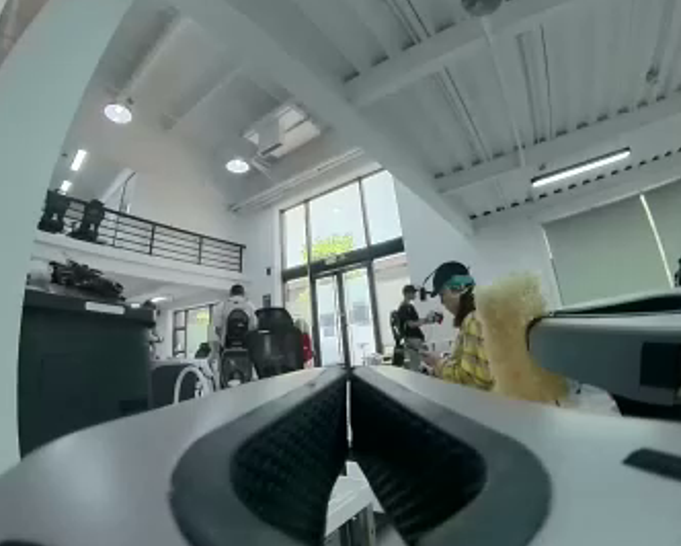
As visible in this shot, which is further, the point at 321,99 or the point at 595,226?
the point at 595,226

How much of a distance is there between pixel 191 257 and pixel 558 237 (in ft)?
22.986

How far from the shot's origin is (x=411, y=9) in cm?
134.2

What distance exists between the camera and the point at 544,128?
2558 millimetres

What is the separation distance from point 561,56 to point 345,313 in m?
5.485

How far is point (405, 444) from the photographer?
0.278 feet

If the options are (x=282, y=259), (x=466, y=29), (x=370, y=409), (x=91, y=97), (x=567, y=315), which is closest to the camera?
(x=370, y=409)

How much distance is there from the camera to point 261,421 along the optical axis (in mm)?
76

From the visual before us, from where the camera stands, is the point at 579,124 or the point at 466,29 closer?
the point at 466,29

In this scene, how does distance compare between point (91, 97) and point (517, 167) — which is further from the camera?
point (91, 97)

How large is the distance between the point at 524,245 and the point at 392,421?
5.351 metres

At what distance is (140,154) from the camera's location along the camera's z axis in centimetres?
512.1

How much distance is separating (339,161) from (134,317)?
5569 millimetres

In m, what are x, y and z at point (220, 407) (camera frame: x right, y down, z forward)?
(-0.033, 0.038, 0.083)

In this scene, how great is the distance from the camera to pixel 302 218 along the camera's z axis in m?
7.075

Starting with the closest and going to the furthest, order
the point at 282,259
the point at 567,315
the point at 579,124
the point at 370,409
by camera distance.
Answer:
1. the point at 370,409
2. the point at 567,315
3. the point at 579,124
4. the point at 282,259

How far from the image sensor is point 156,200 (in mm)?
5606

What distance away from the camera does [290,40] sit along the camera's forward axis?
1.362 meters

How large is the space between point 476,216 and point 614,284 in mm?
2464

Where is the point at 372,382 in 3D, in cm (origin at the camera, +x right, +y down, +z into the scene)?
(1.0, 3.7, 10.2)

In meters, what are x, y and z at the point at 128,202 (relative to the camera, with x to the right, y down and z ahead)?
(-4.088, -1.229, 5.162)

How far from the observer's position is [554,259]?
4370mm

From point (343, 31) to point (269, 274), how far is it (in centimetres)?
596.9
